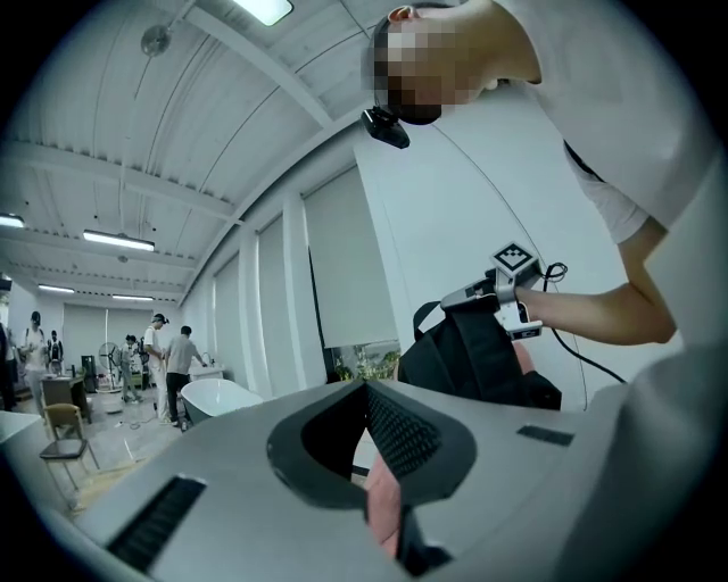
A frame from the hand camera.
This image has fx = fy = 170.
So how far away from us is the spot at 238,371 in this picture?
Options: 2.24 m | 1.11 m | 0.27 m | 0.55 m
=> 2.24 m
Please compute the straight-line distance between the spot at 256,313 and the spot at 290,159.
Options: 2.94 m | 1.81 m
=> 1.81 m
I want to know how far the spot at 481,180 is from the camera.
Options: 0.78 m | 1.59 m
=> 0.78 m
